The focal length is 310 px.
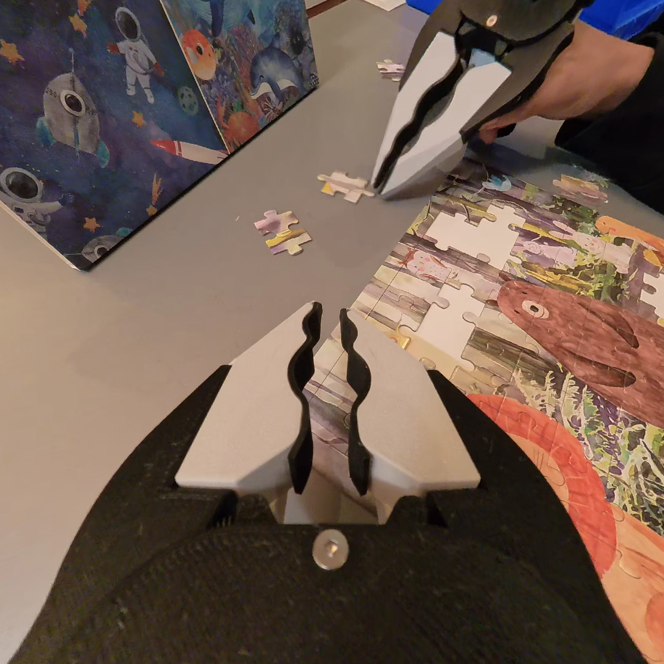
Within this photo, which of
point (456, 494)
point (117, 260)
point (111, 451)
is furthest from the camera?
point (117, 260)

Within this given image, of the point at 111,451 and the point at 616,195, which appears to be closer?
the point at 111,451

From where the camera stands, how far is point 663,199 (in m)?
0.27

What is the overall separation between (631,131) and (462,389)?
0.27 m

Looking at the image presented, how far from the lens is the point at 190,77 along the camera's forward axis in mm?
223

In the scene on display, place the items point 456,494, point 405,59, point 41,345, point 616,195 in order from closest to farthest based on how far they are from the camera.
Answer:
point 456,494 → point 41,345 → point 616,195 → point 405,59

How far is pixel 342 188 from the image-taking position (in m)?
0.26

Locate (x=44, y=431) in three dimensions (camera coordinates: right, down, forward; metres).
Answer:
(-0.145, 0.051, 0.155)

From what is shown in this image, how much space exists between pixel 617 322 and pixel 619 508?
0.12 metres

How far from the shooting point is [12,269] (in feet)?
0.66

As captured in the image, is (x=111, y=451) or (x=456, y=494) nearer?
(x=456, y=494)

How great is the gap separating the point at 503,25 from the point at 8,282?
1.131 feet

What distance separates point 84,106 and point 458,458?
10.06 inches

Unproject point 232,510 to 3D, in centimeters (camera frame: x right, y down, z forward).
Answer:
(-2.0, 3.6, 6.0)

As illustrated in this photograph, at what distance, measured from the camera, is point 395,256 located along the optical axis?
0.23 m

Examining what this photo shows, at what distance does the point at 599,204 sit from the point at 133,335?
0.38 m

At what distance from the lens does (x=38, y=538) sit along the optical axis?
133mm

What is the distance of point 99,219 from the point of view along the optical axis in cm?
19.9

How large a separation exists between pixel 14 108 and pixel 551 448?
0.33 meters

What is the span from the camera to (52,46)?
0.534ft

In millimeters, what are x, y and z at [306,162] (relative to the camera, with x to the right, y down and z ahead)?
(-22, -148, 273)

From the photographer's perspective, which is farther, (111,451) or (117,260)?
(117,260)

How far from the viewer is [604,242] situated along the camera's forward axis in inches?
9.67
